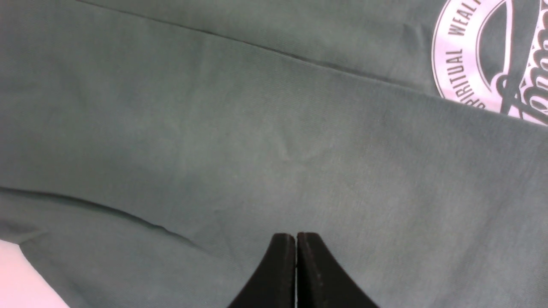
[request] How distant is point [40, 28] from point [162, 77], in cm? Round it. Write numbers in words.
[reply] Eight centimetres
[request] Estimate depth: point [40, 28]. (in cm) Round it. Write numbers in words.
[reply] Twenty-one centimetres
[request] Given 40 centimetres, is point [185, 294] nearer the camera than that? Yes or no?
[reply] Yes
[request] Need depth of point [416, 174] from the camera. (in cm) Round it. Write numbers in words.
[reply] Seventeen centimetres
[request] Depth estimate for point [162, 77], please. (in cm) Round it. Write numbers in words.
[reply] Nineteen centimetres
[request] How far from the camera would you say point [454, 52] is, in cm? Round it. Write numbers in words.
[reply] Sixteen centimetres
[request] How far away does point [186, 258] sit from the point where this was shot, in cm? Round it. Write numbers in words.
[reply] Twenty centimetres
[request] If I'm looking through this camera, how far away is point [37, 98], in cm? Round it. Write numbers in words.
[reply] Twenty-two centimetres
